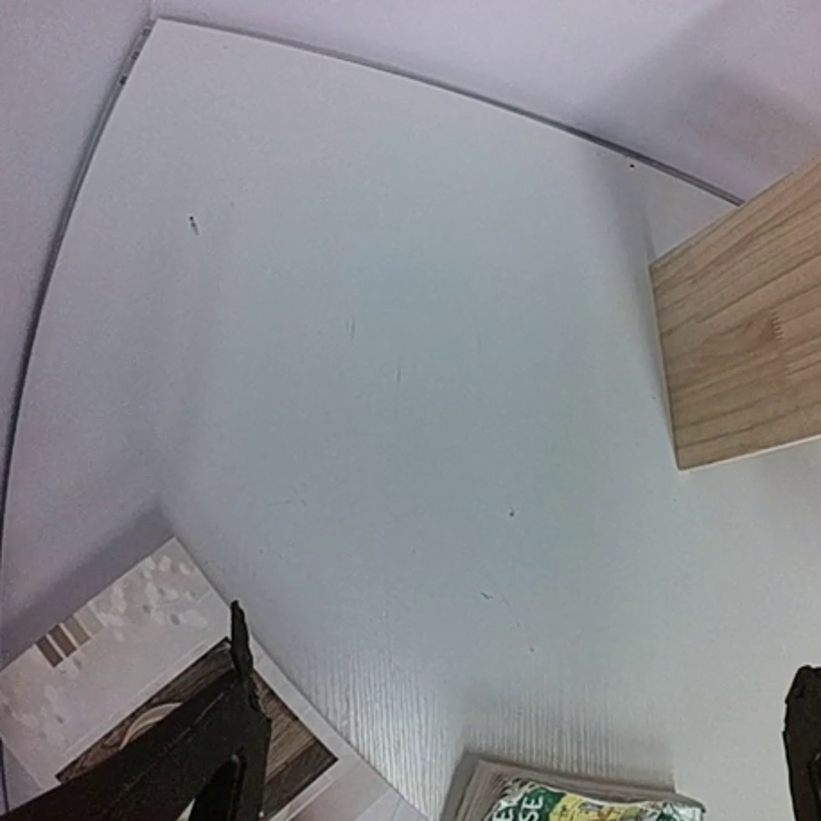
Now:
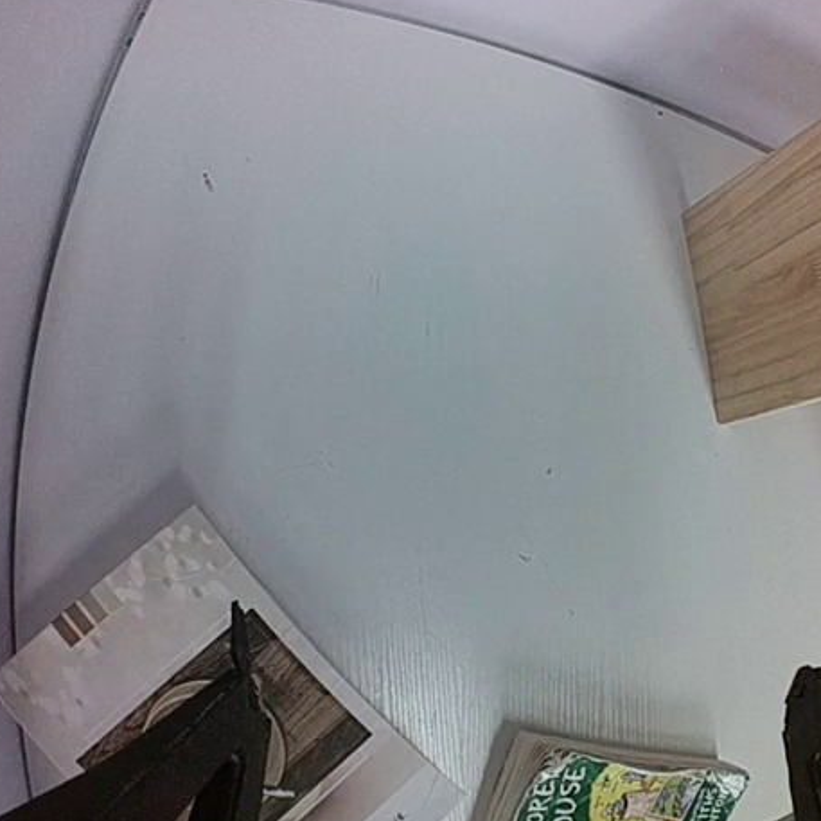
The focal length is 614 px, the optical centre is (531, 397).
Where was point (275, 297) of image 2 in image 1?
[255, 339]
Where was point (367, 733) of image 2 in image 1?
[333, 758]
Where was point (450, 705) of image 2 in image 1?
[413, 734]
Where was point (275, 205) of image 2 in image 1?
[258, 250]
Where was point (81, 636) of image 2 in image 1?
[64, 657]
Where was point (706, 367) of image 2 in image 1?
[668, 415]
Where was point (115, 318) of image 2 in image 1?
[102, 353]
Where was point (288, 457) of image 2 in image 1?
[263, 493]
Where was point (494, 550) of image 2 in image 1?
[458, 588]
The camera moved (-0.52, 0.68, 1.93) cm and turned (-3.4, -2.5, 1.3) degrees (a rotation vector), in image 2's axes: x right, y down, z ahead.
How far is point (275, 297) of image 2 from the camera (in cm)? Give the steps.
In image 1: (255, 339)
Lens distortion: too large to triangulate
Depth ≈ 35.7 cm
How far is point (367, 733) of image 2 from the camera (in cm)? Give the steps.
In image 1: (333, 758)
Lens distortion: too large to triangulate
Depth ≈ 28.5 cm
